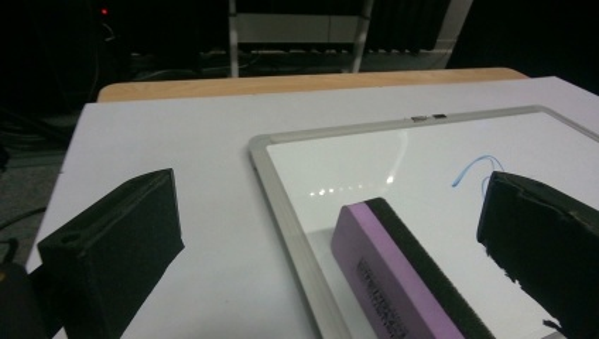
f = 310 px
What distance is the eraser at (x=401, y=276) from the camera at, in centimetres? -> Close to 15.5 cm.
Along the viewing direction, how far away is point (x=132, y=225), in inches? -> Looks like 2.7 in.
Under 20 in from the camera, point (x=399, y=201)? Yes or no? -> Yes.
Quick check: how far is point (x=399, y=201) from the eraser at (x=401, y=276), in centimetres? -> Close to 12.6 cm.
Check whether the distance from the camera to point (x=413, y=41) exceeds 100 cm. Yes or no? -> Yes.
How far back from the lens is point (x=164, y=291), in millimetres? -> 197 mm from the camera.
